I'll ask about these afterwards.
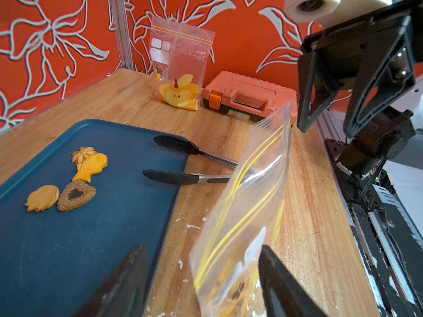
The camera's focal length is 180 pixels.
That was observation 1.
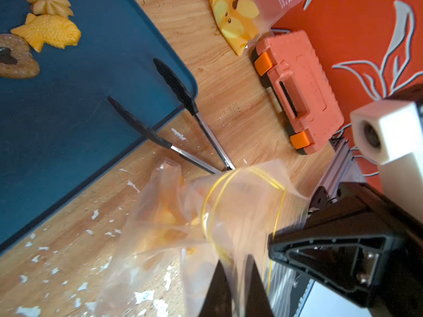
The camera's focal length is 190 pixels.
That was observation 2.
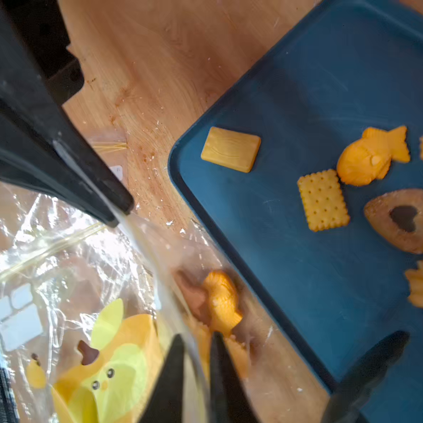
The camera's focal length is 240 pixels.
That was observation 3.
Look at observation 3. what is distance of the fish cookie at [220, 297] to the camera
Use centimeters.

Around 22.6 centimeters.

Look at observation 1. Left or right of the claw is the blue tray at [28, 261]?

Left.

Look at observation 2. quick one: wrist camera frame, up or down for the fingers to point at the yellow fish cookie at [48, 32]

Up.

